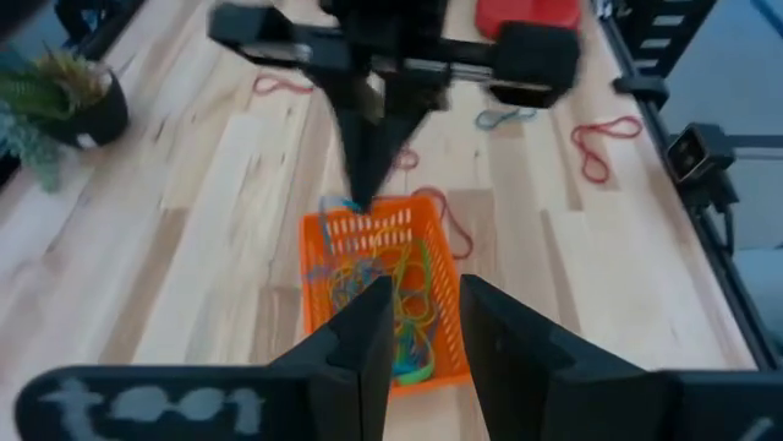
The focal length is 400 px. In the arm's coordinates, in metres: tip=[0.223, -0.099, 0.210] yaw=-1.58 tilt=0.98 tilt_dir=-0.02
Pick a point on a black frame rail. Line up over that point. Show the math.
Black frame rail: at (762, 348)
Where the gripper would land: (403, 431)
Offset right in the picture ≈ 0.284 m
Offset up in the picture ≈ 0.057 m
Picture right, in the arm's axes = (cos(yaw), sin(yaw)) = (cos(-1.58), sin(-1.58)) = (-0.009, -1.000)
Picture up, in the arm's axes = (-sin(yaw), cos(yaw)) = (1.000, -0.009)
Move = offset right × picture right + offset up × picture up = 0.284 × (-0.009, -1.000) + 0.057 × (1.000, -0.009) = (0.054, -0.285) m
Goal = tip + move = (0.223, -0.099) + (0.054, -0.285) = (0.277, -0.384) m
Distance to move = √(0.054² + (-0.285)²) = 0.290 m
Lined up to begin with (within 0.02 m)? 0.290 ≥ 0.02, so no
